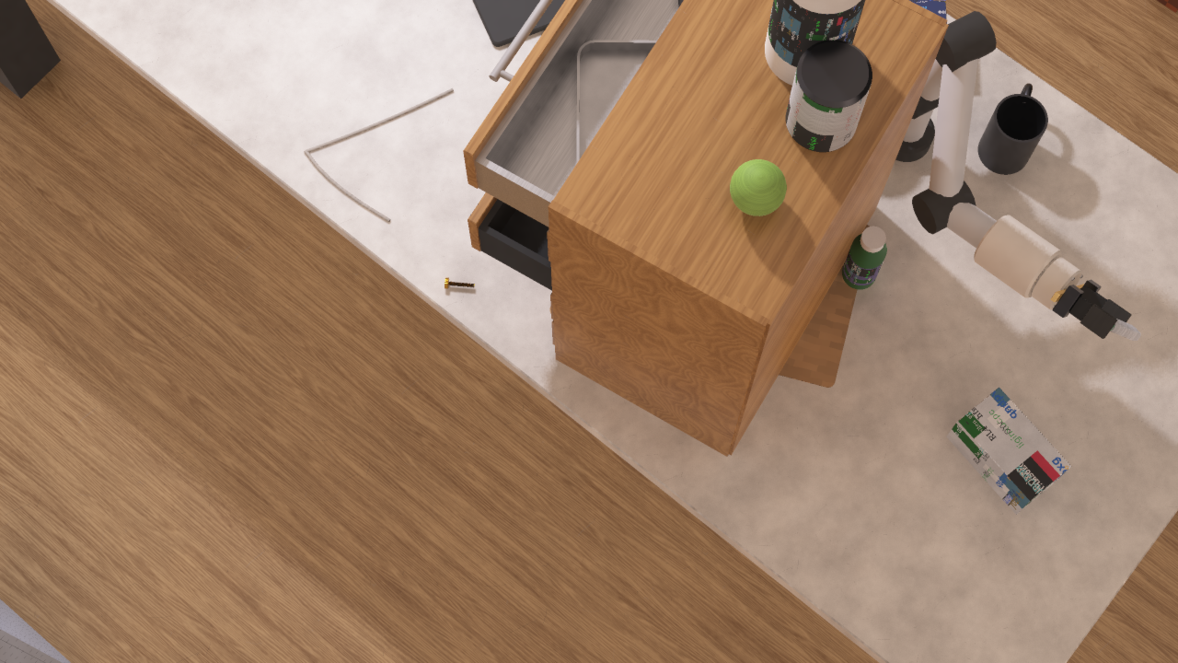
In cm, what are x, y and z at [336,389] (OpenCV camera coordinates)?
(-42.0, 9.7, 294.0)

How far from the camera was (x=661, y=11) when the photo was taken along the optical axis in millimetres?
1976

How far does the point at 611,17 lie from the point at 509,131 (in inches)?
8.01

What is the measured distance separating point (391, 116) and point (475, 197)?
16.3 cm

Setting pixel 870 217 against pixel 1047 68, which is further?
pixel 1047 68

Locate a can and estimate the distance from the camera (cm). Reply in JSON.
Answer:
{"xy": [828, 95], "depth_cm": 171.5}

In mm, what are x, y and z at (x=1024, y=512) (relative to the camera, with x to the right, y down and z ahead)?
(541, 225, 2197)

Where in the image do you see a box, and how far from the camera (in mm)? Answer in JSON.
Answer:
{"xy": [1008, 450], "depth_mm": 2147}

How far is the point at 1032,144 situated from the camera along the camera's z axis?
2265mm

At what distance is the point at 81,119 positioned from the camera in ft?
10.175

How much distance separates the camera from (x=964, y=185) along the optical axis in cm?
211.8

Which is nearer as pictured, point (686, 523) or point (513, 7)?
point (513, 7)

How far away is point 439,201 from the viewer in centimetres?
233.3

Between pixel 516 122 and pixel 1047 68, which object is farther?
pixel 1047 68

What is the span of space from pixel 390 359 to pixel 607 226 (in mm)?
1230

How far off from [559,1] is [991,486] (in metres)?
0.869

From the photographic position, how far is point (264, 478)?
289.0cm

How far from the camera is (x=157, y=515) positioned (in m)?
2.869

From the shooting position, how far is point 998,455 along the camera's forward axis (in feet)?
7.038
